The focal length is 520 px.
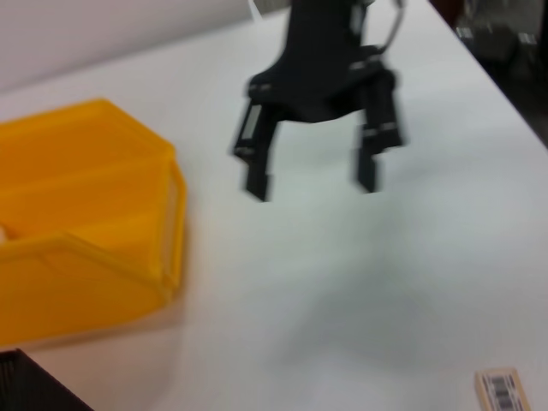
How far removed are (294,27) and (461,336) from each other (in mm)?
211

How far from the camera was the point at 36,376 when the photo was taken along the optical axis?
0.267 m

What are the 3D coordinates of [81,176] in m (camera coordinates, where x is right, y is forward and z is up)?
(-0.158, 0.446, 0.026)

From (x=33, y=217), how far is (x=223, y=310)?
8.37 inches

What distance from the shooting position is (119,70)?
2.276ft

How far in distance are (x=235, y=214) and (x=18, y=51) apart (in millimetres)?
456

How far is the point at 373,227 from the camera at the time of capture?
40.5 centimetres

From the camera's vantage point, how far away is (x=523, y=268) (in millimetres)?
349

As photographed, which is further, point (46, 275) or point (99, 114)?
point (99, 114)

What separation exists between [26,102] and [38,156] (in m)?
0.320

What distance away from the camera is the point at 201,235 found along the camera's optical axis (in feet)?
1.468

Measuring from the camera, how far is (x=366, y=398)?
315mm

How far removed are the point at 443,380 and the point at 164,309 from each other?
20.6cm

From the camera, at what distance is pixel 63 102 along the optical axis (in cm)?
67.5

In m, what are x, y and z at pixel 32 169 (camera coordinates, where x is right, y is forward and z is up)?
(-0.196, 0.437, 0.032)

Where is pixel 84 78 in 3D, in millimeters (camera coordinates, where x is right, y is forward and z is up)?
(-246, 704, 174)

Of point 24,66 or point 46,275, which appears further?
point 24,66

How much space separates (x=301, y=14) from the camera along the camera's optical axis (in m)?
0.289

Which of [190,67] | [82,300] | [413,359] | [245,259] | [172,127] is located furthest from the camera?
[190,67]

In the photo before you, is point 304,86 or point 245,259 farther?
point 245,259

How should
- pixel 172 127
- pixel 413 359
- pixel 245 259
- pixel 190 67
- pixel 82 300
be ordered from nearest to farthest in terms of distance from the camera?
pixel 413 359, pixel 82 300, pixel 245 259, pixel 172 127, pixel 190 67

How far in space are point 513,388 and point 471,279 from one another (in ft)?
0.270

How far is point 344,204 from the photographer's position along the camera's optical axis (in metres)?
0.430
